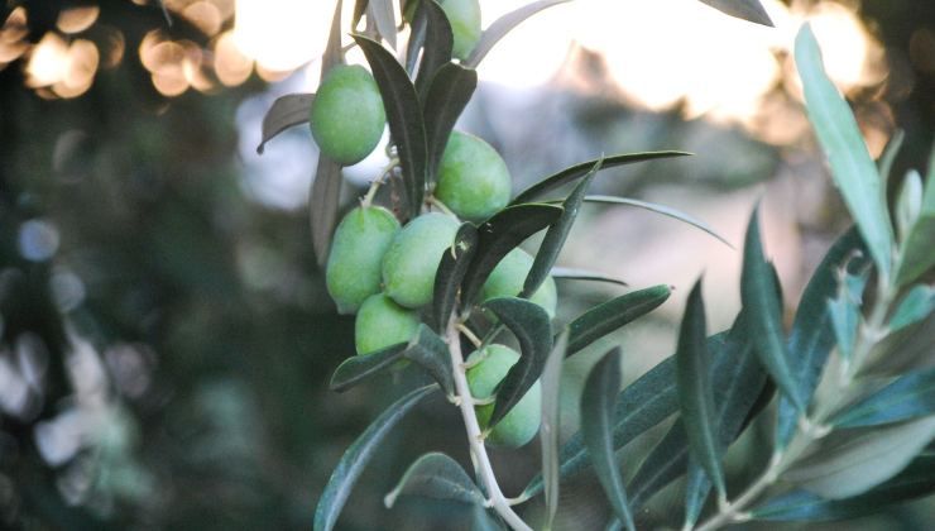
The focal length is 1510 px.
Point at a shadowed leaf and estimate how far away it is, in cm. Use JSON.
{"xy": [528, 349], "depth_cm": 31.1}
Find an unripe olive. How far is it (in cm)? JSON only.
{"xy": [359, 256], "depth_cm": 34.7}
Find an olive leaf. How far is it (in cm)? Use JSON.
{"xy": [585, 170], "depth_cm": 34.2}
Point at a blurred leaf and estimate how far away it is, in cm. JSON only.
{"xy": [845, 151], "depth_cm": 27.8}
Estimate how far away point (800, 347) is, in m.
0.298
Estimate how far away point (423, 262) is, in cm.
32.5
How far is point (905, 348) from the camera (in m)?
0.279
